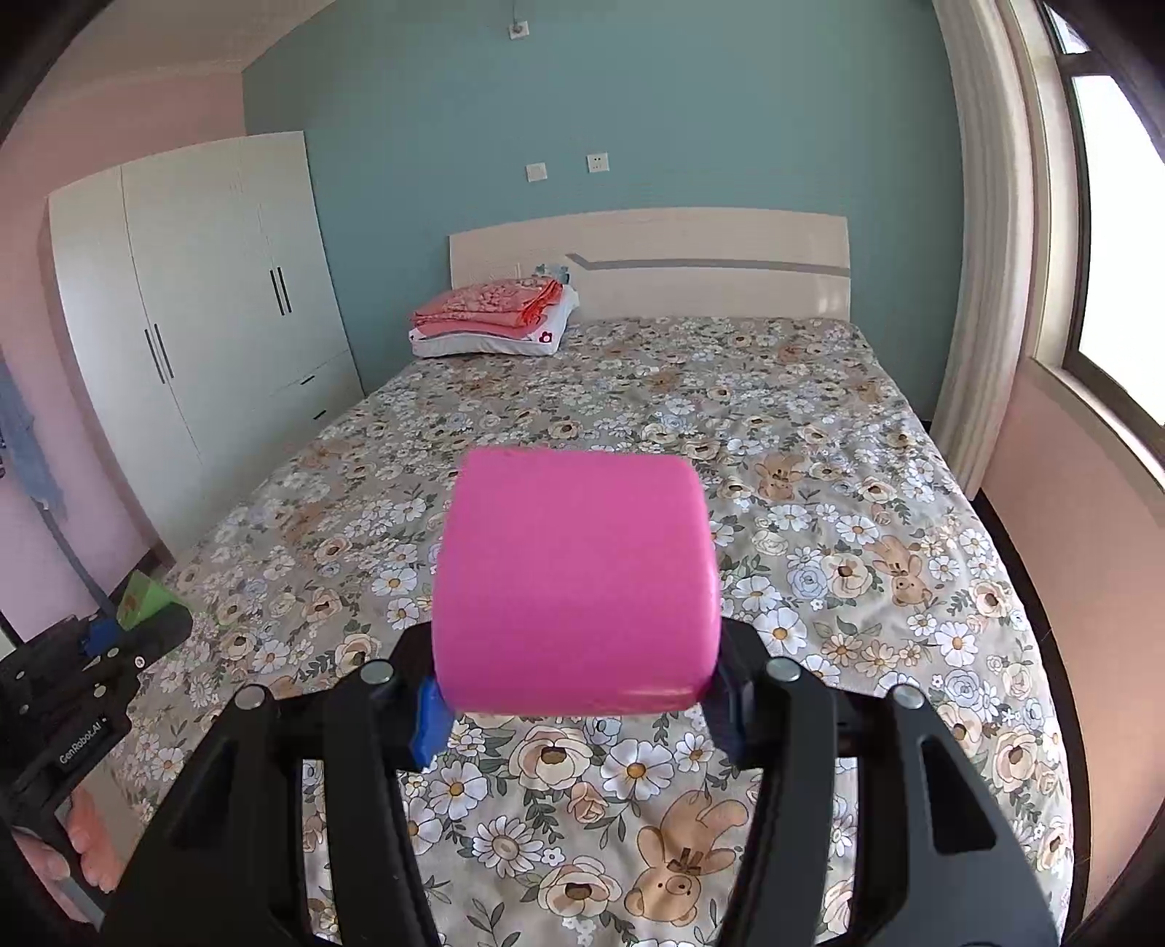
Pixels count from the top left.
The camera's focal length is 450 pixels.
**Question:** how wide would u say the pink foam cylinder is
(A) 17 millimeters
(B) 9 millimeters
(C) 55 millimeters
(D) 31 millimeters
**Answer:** C

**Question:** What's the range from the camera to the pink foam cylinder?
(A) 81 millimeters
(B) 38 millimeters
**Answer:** A

